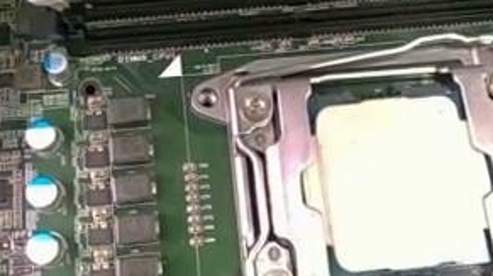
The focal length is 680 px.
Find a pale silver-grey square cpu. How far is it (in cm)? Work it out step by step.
Pixel: (402, 188)
Edge pixels: (396, 96), (411, 268)
Size in pixels = sqrt((411 - 396)^2 + (268 - 96)^2) = 173 px
Real size: about 4.4 cm
Depth = focal length * real size / size in pixels = 680 * 4.4 / 173 = 17.3 cm
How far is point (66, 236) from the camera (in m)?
0.17
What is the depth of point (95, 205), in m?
0.18
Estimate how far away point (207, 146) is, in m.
0.18
